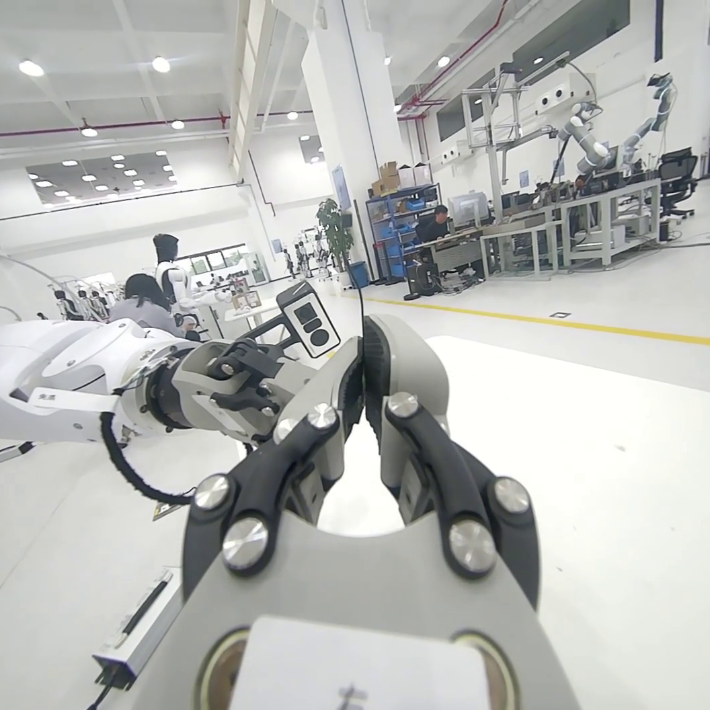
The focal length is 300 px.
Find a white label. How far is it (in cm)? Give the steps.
Position in the image: (294, 664)
Endpoints: (242, 663), (483, 663)
Size in the image = 483 - 242 = 241 px
Actual size ≈ 3.6 cm
Depth = focal length * actual size / size in the image = 300 * 3.6 / 241 = 4.5 cm
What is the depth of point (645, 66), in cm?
426.2
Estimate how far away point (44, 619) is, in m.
1.055
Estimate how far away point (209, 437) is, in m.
2.002
